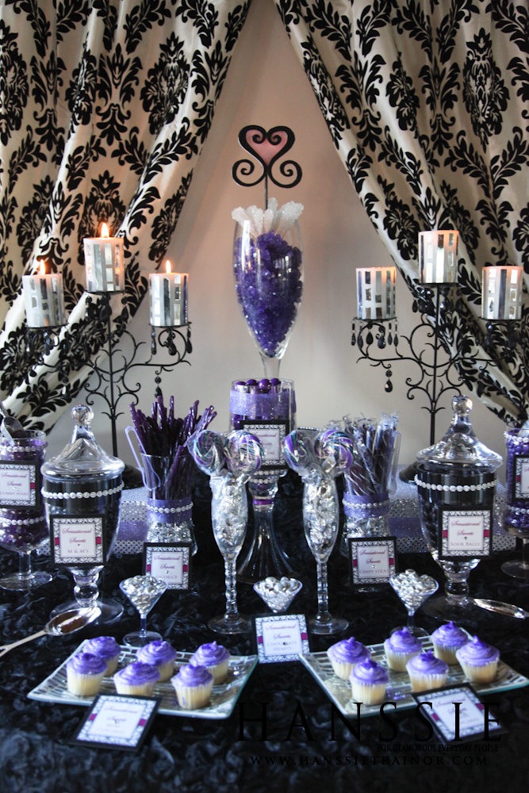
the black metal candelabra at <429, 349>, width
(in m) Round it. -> Around 0.35 m
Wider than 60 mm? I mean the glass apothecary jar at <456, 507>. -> Yes
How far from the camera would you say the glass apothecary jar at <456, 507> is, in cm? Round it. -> Around 202 cm
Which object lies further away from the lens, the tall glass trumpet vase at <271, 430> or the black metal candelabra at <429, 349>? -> The black metal candelabra
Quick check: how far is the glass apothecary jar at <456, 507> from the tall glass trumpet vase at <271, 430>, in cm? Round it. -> Around 38 cm
